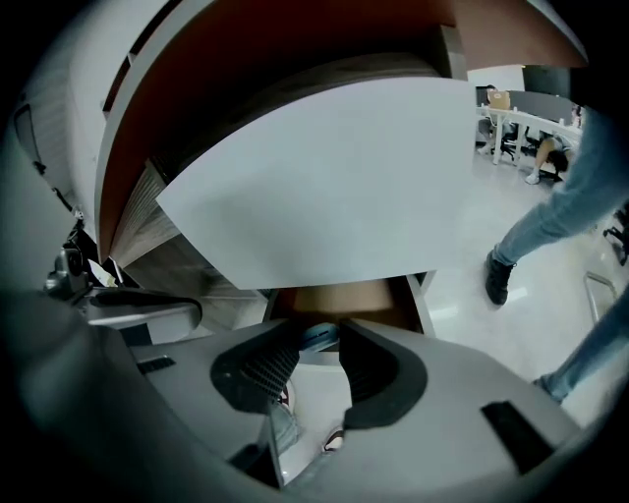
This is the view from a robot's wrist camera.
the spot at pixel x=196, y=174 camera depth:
6.5 cm
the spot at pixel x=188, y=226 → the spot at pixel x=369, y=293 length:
23.3 cm
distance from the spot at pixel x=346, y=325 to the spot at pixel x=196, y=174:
12.8 cm
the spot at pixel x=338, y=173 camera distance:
6.3 cm
